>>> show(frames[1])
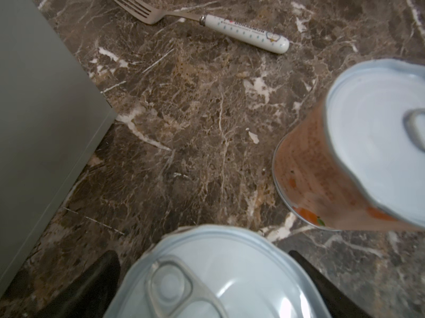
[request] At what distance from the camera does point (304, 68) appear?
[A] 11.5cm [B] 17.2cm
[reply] [B]
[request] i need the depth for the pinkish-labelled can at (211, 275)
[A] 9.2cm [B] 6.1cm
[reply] [B]
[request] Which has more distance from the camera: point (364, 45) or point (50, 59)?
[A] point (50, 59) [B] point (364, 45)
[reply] [B]
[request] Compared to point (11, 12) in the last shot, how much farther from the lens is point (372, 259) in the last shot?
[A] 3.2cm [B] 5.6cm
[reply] [B]
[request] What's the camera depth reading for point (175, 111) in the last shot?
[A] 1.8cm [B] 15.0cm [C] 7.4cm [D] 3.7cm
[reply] [B]
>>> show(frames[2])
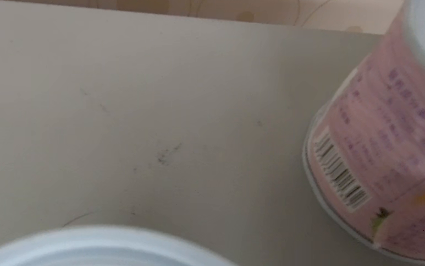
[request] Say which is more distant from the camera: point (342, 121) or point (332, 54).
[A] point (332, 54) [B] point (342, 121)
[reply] [A]
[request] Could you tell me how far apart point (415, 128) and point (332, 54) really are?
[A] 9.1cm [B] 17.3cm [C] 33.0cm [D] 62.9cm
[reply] [A]
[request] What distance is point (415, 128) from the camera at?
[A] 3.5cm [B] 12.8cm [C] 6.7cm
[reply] [B]
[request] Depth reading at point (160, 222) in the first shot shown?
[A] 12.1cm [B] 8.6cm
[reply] [A]
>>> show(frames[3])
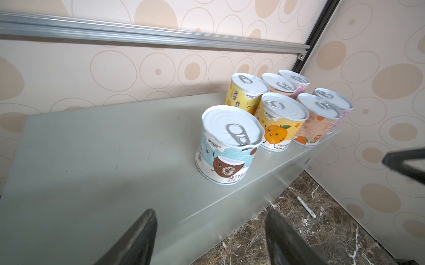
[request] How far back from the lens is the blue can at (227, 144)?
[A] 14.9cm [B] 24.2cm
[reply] [A]
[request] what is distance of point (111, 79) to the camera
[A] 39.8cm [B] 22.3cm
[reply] [A]
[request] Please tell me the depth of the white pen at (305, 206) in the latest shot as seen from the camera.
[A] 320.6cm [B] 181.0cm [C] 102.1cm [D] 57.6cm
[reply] [D]
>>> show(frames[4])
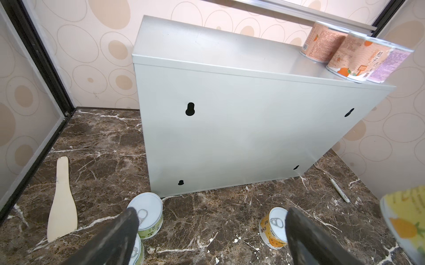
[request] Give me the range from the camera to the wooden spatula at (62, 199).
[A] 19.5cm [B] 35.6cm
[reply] [B]
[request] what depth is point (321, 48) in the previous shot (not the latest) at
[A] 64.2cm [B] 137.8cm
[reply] [A]
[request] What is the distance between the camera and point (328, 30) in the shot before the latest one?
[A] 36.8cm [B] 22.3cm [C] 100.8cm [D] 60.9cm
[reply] [D]
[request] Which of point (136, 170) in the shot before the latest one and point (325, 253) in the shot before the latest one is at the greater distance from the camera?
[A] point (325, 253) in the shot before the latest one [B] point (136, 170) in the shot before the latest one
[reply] [A]
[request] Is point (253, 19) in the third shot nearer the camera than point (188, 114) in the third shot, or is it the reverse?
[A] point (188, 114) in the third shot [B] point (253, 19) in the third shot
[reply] [A]
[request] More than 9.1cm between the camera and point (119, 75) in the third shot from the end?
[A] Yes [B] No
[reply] [A]
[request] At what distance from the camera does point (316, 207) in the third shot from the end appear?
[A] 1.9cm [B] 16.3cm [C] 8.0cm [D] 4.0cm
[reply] [B]
